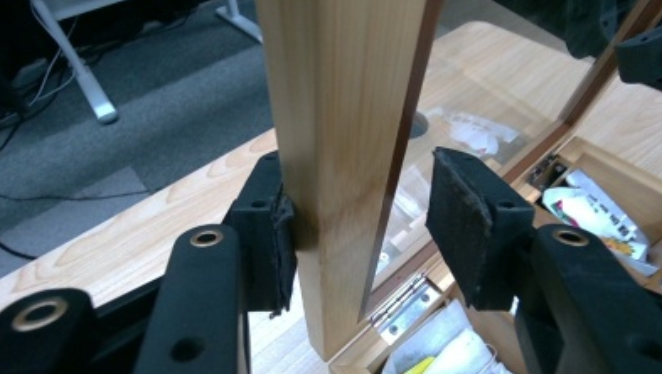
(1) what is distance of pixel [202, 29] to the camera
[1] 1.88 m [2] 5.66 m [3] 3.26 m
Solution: [1]
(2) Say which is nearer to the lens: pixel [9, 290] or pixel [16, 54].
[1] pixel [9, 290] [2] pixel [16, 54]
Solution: [1]
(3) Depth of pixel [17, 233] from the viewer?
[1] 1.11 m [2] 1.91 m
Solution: [1]
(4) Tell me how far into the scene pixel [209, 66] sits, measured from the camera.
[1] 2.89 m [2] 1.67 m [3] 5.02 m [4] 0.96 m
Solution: [2]
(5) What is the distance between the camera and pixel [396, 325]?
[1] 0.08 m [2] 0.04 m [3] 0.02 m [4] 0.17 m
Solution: [4]
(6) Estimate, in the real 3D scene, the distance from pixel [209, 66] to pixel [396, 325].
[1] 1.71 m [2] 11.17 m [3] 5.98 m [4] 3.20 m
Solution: [1]
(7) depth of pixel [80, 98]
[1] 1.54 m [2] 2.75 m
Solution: [1]
